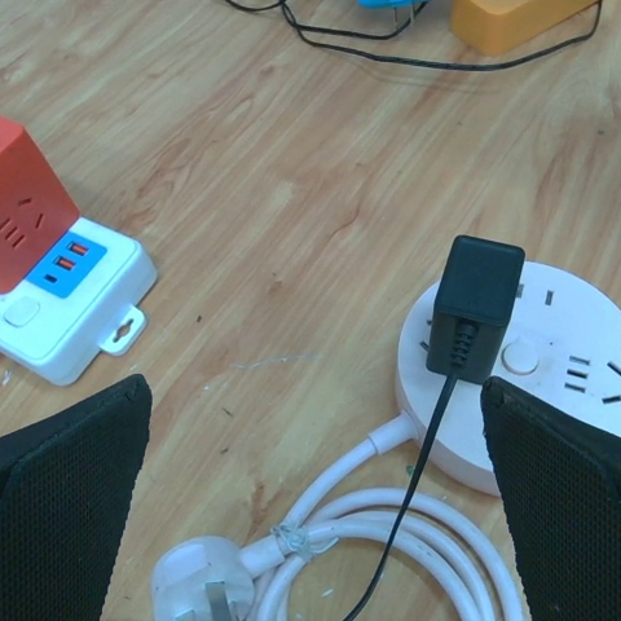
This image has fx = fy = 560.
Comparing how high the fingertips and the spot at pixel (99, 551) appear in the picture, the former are higher.
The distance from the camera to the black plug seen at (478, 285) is 0.193 m.
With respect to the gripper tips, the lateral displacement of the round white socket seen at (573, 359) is 0.105 m right.
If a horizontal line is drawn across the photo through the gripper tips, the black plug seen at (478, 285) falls above it.
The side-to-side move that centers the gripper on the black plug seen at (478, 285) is 0.056 m right.
